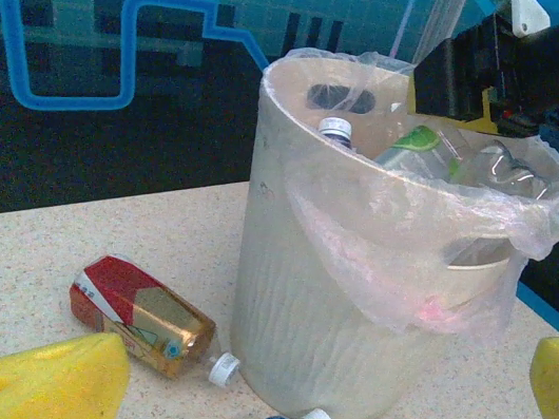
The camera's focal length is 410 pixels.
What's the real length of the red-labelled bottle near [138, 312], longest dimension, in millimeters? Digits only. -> 184
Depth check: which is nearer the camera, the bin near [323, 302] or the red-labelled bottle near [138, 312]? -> bin
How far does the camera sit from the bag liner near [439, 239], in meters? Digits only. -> 0.244
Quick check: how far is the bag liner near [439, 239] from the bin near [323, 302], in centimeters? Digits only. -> 10.5
